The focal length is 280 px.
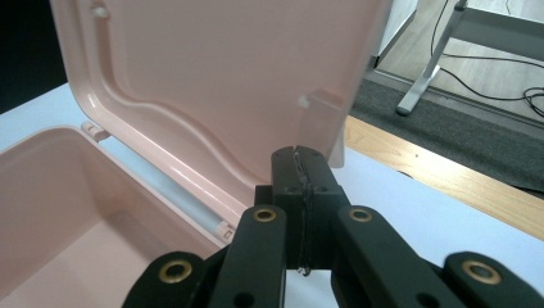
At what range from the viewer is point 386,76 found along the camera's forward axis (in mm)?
1568

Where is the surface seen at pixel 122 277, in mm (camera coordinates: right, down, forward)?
(-142, 119, 264)

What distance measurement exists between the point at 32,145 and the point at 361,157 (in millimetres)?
337

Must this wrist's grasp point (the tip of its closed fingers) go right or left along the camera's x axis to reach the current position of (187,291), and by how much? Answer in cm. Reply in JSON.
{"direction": "left", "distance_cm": 2.4}

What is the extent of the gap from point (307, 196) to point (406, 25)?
2.190 m

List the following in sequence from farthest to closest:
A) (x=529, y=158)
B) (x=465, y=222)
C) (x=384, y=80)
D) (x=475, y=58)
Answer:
(x=475, y=58) > (x=384, y=80) > (x=529, y=158) > (x=465, y=222)

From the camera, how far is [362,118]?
1.351 m

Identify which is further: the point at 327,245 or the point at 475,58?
the point at 475,58

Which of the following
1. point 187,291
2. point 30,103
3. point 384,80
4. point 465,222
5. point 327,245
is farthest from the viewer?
point 384,80

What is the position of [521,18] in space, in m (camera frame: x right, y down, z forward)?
(1.043, -0.564, 1.160)

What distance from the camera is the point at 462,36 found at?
1306mm

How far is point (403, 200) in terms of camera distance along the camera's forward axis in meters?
0.320

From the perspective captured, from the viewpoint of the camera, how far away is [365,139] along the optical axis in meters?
0.409

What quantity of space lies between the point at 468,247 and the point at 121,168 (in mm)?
331

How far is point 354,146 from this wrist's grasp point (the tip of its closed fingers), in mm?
307

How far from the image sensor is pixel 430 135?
1.265 metres

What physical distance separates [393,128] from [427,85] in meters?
0.429

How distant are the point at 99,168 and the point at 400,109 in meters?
1.371

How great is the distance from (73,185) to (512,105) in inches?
71.80

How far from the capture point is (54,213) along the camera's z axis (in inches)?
10.08

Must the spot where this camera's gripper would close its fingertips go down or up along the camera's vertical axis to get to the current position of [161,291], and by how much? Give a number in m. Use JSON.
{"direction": "down", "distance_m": 0.019}

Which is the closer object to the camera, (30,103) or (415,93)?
(30,103)

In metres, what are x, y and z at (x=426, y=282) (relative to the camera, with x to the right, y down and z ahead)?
(0.028, 0.023, 0.049)

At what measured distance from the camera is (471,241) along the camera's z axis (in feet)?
0.941

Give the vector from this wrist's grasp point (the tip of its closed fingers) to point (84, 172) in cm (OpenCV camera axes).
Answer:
(-18.3, 1.1, 14.5)

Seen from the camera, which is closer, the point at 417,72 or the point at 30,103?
the point at 30,103

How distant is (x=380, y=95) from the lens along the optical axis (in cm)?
146.2
